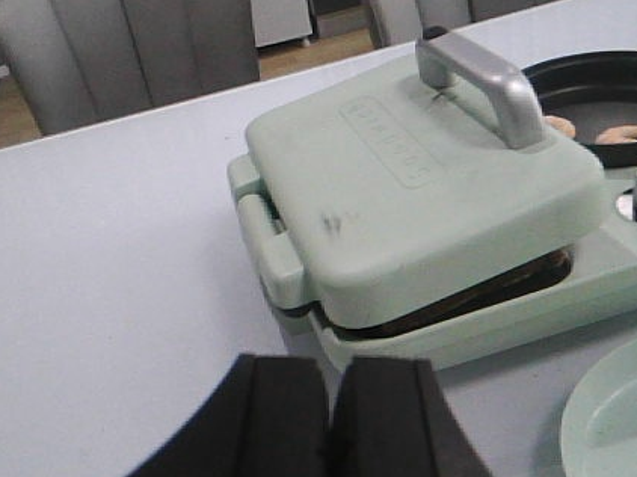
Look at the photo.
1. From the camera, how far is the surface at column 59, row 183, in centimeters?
~76.9 cm
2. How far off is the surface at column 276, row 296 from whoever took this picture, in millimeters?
~400 mm
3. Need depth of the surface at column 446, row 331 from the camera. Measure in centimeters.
~38.3 cm
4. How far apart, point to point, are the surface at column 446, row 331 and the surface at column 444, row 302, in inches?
~0.6 in
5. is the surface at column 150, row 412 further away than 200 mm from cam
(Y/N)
Y
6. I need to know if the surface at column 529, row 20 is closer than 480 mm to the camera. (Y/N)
N
